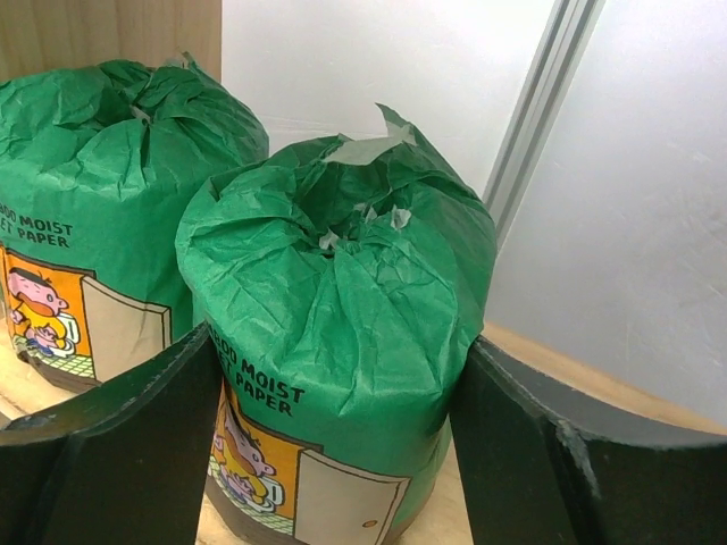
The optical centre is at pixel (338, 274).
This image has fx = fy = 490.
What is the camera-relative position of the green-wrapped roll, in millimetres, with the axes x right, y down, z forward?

(0, 0, 125)

